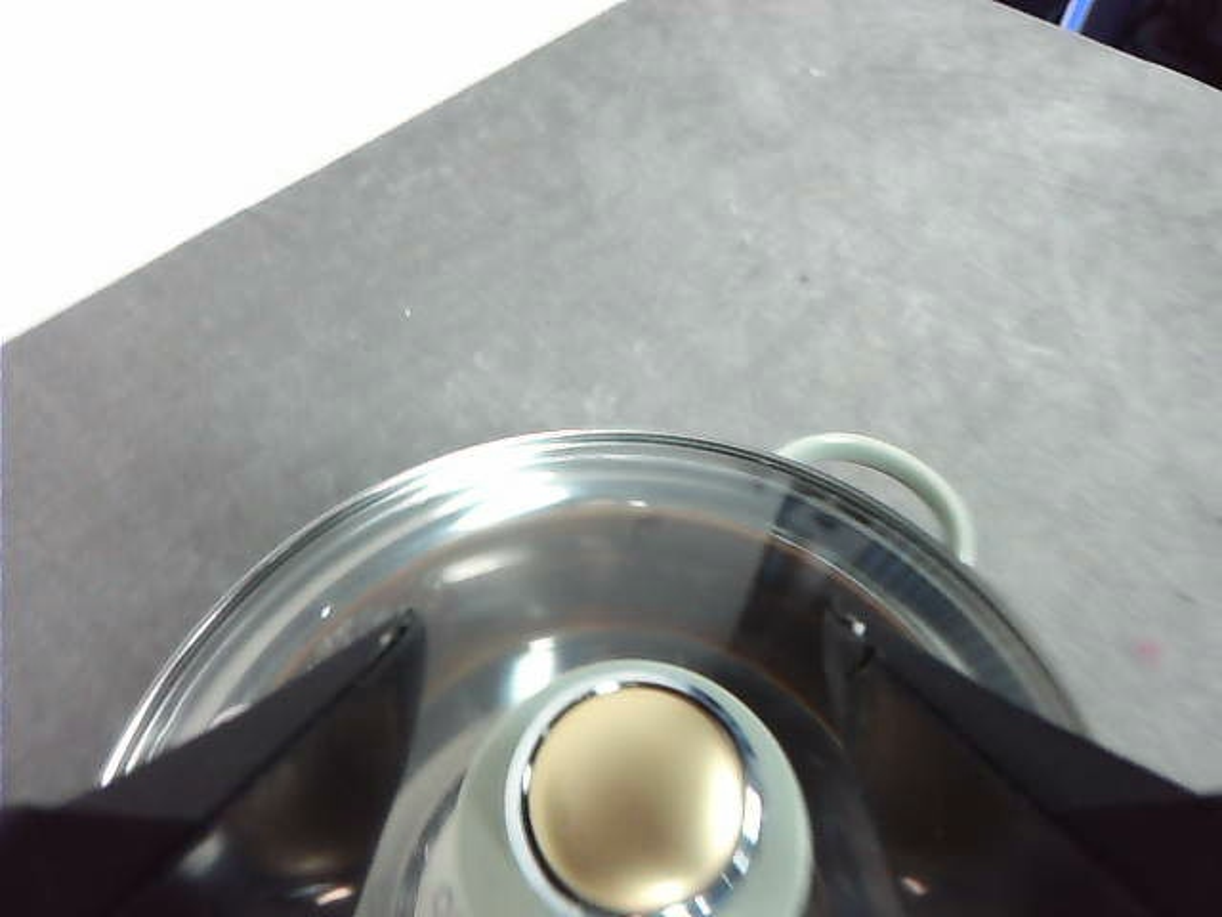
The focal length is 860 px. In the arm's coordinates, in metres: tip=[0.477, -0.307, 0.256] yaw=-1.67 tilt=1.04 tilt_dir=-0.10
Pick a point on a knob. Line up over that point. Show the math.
Knob: at (634, 791)
Spot straight below the gripper: (625, 731)
Gap right in the image ≈ 0.001 m
Gap up in the image ≈ -0.011 m
Image right, in the arm's axes = (cos(yaw), sin(yaw)) = (cos(-1.67), sin(-1.67)) = (-0.099, -0.995)
Image up, in the arm's axes = (-sin(yaw), cos(yaw)) = (0.995, -0.099)
Move = gap right · image right + gap up · image up = 0.001 · (-0.099, -0.995) + (-0.011) · (0.995, -0.099) = (-0.011, 0.000) m
New position = tip + move = (0.477, -0.307) + (-0.011, 0.000) = (0.466, -0.307) m
Distance to move = √((-0.011)² + 0.000²) = 0.011 m
Already lined up (within 0.02 m)? 0.011 < 0.02, so yes
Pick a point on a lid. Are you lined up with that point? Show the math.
Lid: at (571, 554)
Spot straight below the gripper: (625, 731)
Gap right in the image ≈ -0.017 m
Gap up in the image ≈ 0.083 m
Image right, in the arm's axes = (cos(yaw), sin(yaw)) = (cos(-1.67), sin(-1.67)) = (-0.099, -0.995)
Image up, in the arm's axes = (-sin(yaw), cos(yaw)) = (0.995, -0.099)
Move = gap right · image right + gap up · image up = -0.017 · (-0.099, -0.995) + 0.083 · (0.995, -0.099) = (0.084, 0.009) m
New position = tip + move = (0.477, -0.307) + (0.084, 0.009) = (0.561, -0.298) m
Distance to move = √(0.084² + 0.009²) = 0.084 m
Lined up (within 0.02 m)? 0.084 ≥ 0.02, so no
